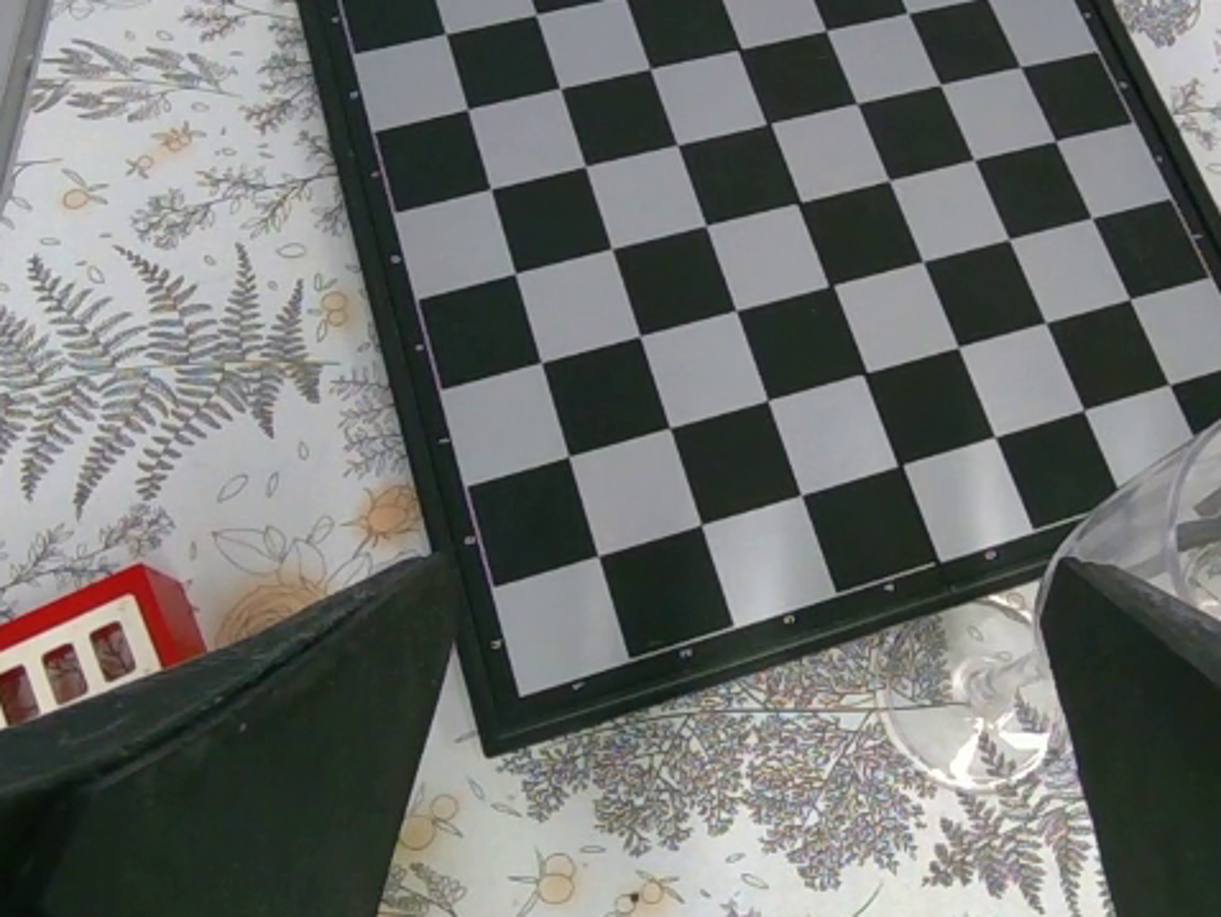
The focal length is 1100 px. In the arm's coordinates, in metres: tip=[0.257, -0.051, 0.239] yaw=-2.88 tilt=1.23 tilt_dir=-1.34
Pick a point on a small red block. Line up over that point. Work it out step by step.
Small red block: at (67, 650)
Spot straight below the gripper: (680, 747)
Offset right in the image ≈ -0.186 m
Offset up in the image ≈ 0.022 m
Image right, in the arm's axes = (cos(yaw), sin(yaw)) = (cos(-2.88), sin(-2.88)) = (-0.966, -0.259)
Image up, in the arm's axes = (-sin(yaw), cos(yaw)) = (0.259, -0.966)
Move = offset right × image right + offset up × image up = -0.186 × (-0.966, -0.259) + 0.022 × (0.259, -0.966) = (0.185, 0.027) m
Goal = tip + move = (0.257, -0.051) + (0.185, 0.027) = (0.442, -0.024) m
Length of the move = √(0.185² + 0.027²) = 0.187 m
Lined up to begin with (within 0.02 m)? 0.187 ≥ 0.02, so no
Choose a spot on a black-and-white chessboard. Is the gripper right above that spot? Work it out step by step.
Black-and-white chessboard: at (770, 210)
Spot straight below the gripper: (680, 747)
Offset right in the image ≈ 0.026 m
Offset up in the image ≈ 0.191 m
Image right, in the arm's axes = (cos(yaw), sin(yaw)) = (cos(-2.88), sin(-2.88)) = (-0.966, -0.259)
Image up, in the arm's axes = (-sin(yaw), cos(yaw)) = (0.259, -0.966)
Move = offset right × image right + offset up × image up = 0.026 × (-0.966, -0.259) + 0.191 × (0.259, -0.966) = (0.024, -0.191) m
Goal = tip + move = (0.257, -0.051) + (0.024, -0.191) = (0.281, -0.242) m
Length of the move = √(0.024² + (-0.191)²) = 0.193 m
Lined up (within 0.02 m)? 0.193 ≥ 0.02, so no
